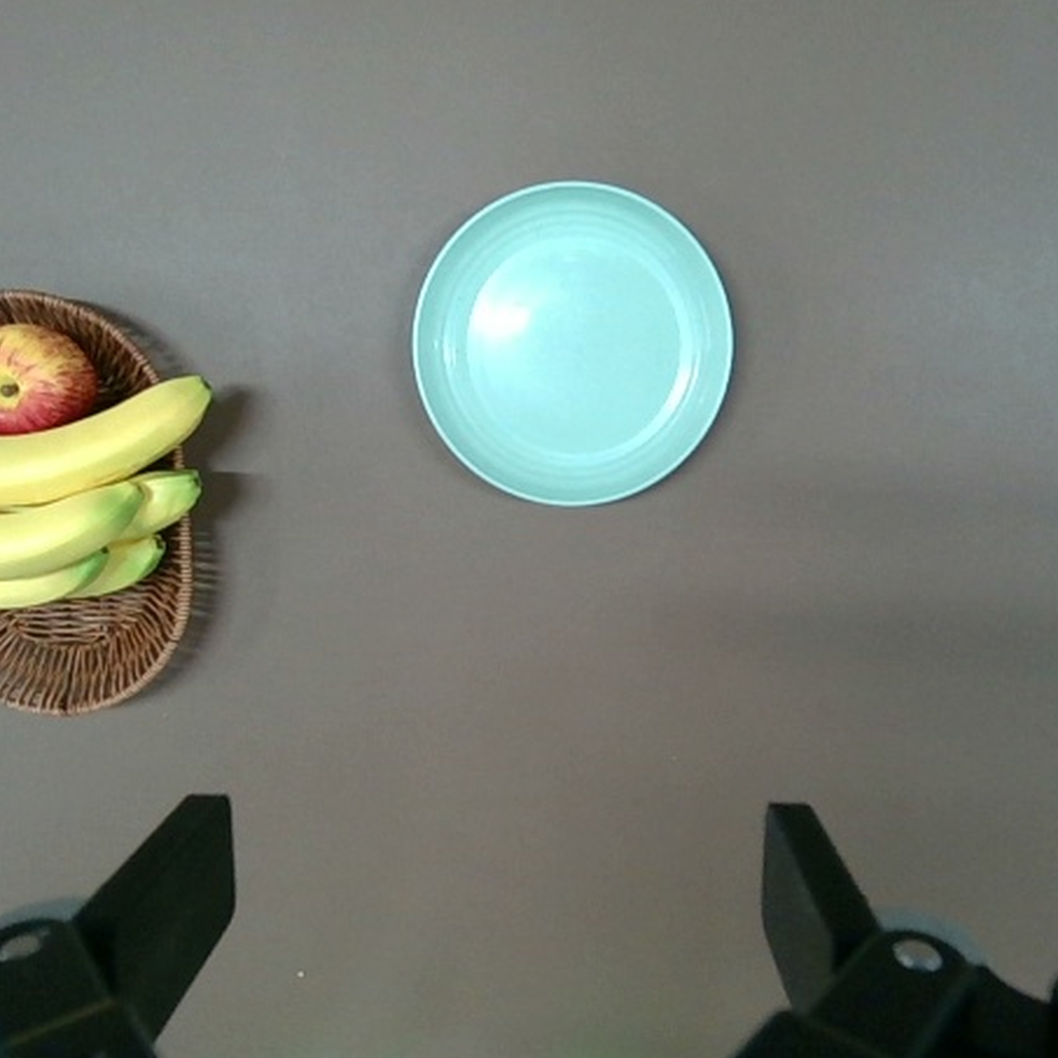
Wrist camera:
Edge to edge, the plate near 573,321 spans 19.7 centimeters.
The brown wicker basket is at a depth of 62.0 centimeters.
